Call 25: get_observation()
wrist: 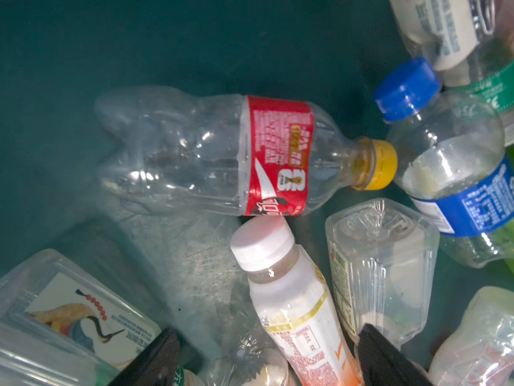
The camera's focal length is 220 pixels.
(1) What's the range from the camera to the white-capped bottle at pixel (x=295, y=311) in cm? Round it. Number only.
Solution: 12
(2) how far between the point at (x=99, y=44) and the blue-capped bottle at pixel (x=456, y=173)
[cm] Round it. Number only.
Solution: 22
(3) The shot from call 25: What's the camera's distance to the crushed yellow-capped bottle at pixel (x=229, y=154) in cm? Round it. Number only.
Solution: 10
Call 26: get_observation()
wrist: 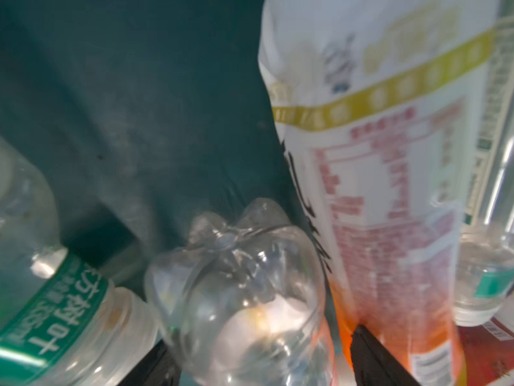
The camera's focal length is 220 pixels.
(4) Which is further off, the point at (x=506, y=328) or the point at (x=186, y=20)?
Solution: point at (x=506, y=328)
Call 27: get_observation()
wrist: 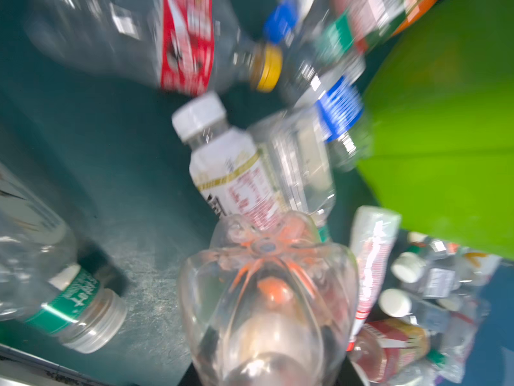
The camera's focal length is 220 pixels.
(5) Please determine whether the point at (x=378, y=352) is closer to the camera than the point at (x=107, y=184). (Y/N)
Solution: N
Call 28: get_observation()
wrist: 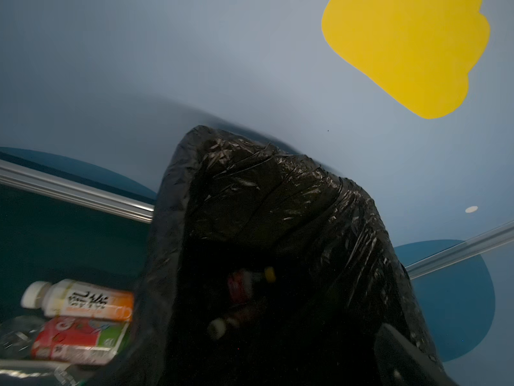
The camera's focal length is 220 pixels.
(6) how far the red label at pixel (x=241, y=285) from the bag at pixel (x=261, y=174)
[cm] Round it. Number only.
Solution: 26
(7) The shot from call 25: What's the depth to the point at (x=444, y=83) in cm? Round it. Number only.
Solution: 13
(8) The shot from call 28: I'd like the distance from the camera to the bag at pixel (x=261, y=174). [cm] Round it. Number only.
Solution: 28
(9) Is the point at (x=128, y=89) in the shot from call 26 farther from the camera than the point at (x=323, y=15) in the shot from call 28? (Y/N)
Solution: N
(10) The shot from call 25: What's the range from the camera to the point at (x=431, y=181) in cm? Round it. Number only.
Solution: 13
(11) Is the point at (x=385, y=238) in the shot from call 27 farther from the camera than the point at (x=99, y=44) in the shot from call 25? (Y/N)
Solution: Y
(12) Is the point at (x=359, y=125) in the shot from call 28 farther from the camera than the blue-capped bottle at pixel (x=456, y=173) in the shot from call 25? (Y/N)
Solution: Y
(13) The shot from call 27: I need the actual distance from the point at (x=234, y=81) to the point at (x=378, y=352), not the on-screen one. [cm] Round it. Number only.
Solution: 37
